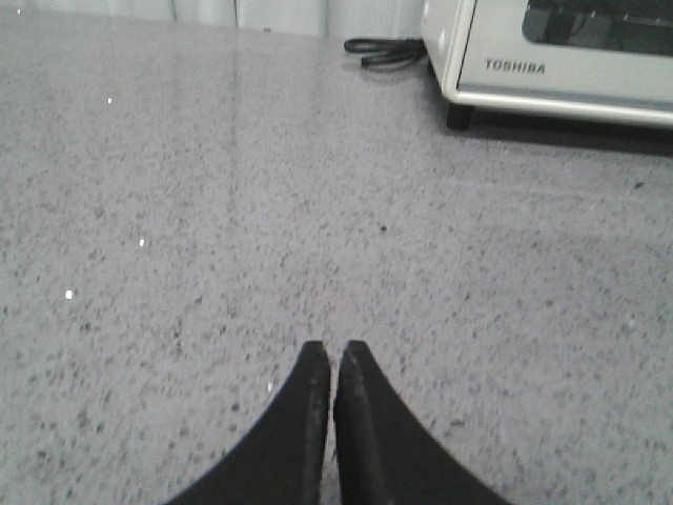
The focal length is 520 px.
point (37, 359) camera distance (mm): 179
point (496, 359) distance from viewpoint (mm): 195
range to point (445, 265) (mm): 244
